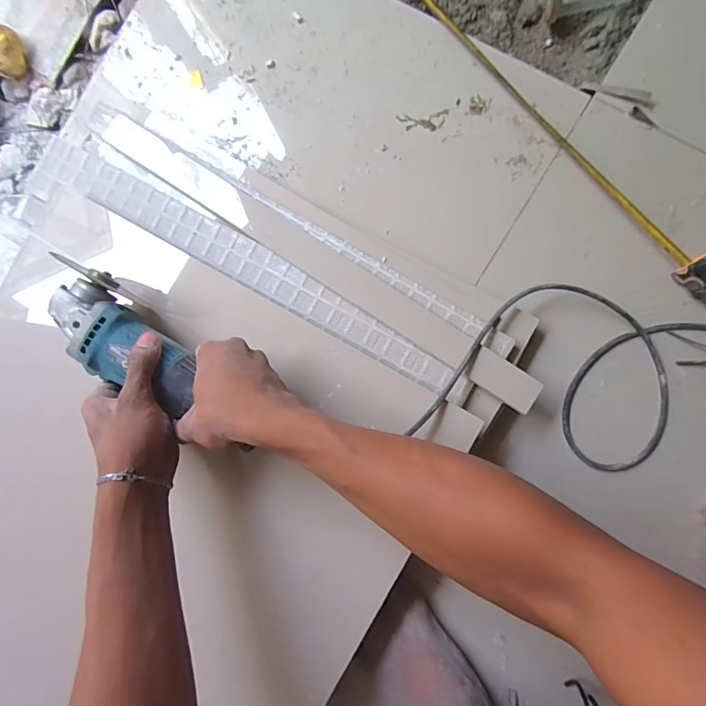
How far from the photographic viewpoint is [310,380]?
1.526ft

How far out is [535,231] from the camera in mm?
523

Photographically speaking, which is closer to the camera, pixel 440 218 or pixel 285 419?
pixel 285 419

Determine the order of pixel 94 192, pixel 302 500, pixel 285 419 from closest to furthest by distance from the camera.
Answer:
pixel 285 419 → pixel 302 500 → pixel 94 192

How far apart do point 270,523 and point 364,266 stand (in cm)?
30.7

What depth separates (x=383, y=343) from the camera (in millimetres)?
489

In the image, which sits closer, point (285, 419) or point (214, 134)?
point (285, 419)

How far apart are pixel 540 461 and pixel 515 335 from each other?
6.07 inches

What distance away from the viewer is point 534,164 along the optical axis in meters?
0.53

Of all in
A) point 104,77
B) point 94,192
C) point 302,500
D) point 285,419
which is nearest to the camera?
point 285,419

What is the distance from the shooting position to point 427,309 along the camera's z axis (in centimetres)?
49.1

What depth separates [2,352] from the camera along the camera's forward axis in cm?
56.2

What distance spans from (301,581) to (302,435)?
0.758 ft

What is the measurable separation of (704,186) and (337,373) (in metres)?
0.48

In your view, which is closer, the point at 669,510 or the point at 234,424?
the point at 234,424

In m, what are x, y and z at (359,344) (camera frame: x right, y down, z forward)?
(0.007, -0.009, 0.492)

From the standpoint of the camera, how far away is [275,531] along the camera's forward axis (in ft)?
1.55

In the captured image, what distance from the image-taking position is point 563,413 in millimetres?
509

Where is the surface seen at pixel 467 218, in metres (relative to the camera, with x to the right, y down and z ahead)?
(0.144, -0.168, 0.537)

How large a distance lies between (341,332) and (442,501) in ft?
0.82

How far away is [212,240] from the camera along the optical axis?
0.51 metres

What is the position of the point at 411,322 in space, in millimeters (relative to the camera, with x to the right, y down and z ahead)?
(66, -35, 485)

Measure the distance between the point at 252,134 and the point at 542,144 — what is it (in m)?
0.37
